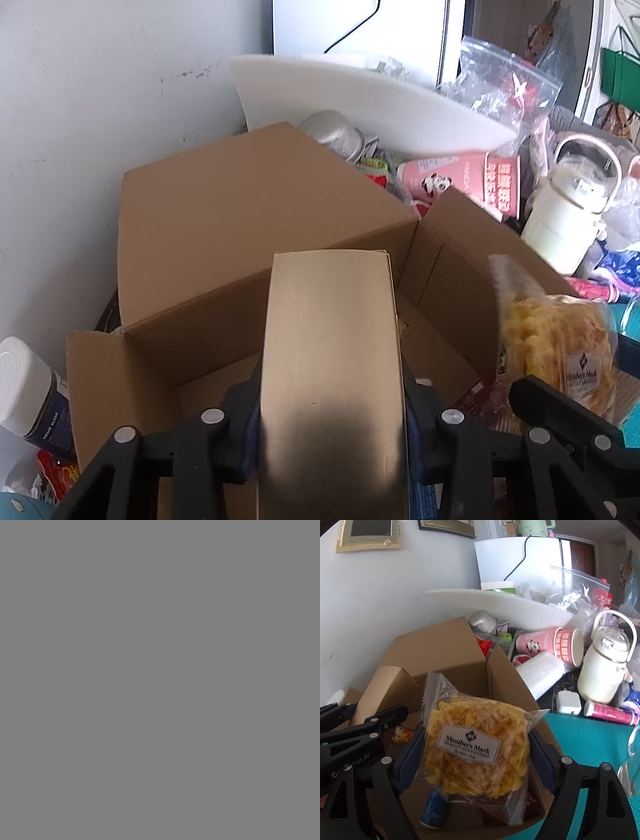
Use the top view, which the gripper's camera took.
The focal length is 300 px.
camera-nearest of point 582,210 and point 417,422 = point 417,422
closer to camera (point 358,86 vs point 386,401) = point 386,401
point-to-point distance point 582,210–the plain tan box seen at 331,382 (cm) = 35.5
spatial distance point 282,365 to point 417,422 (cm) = 4.5
